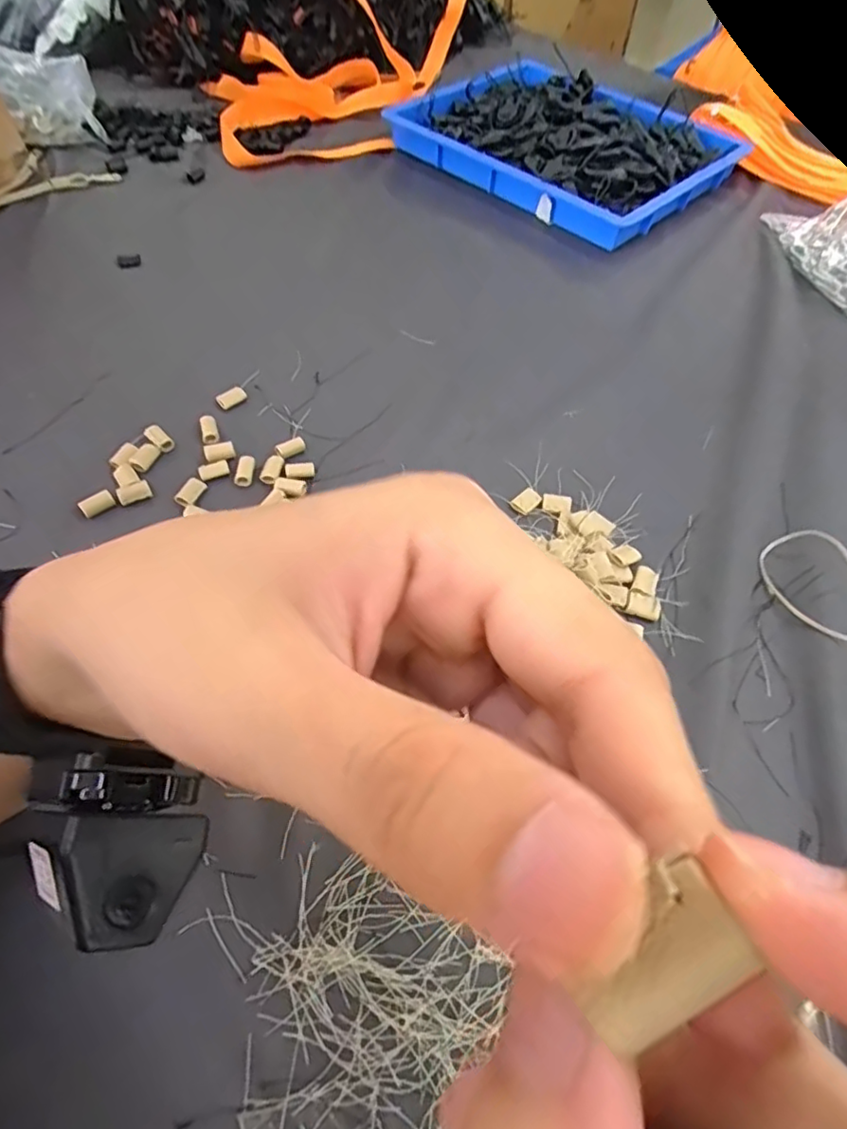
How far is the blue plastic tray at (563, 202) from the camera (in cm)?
69.9
